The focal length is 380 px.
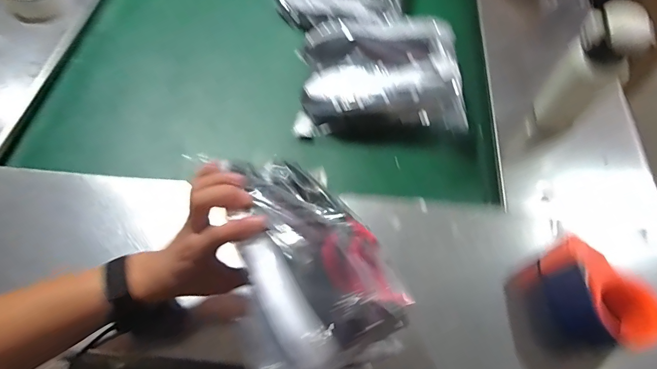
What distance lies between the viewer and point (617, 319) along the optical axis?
42.9cm

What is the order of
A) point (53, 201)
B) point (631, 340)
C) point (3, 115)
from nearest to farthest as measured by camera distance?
point (631, 340) < point (53, 201) < point (3, 115)

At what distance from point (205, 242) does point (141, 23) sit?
699mm

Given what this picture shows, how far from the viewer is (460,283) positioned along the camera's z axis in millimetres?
504

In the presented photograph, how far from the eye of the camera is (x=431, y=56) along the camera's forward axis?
0.635 metres

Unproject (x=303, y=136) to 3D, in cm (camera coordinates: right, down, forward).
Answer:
(-4.0, -8.0, 65.9)

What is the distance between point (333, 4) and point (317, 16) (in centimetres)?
4.1

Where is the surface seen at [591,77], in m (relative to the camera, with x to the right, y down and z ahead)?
(0.387, -0.157, 0.546)

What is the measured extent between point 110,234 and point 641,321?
2.222 ft

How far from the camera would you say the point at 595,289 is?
1.432 feet

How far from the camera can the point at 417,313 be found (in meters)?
0.503

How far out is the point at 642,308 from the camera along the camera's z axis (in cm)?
41.7

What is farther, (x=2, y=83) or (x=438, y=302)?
(x=2, y=83)

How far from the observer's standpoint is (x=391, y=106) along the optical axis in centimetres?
63.2

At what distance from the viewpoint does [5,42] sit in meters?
0.768

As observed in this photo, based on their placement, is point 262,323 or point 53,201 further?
point 53,201

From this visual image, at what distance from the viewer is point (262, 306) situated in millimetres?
323

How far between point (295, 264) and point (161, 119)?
19.85 inches

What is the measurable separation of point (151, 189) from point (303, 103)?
0.940ft

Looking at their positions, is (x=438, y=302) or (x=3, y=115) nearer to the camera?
(x=438, y=302)

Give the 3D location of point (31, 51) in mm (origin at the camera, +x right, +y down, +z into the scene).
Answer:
(-547, -245, 745)

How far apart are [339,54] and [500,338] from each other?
0.512m

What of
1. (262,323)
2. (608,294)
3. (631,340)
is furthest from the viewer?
(608,294)
